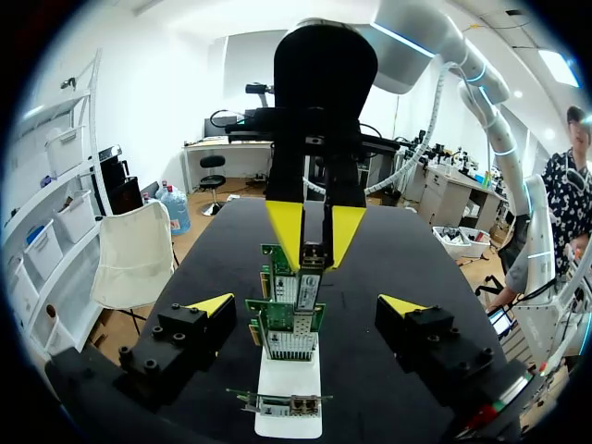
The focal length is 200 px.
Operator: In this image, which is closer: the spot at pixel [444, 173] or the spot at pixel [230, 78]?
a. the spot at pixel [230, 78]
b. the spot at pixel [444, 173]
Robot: b.
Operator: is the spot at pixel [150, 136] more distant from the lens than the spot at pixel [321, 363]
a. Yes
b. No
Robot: a.
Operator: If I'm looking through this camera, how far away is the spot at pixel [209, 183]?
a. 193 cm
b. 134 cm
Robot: a.
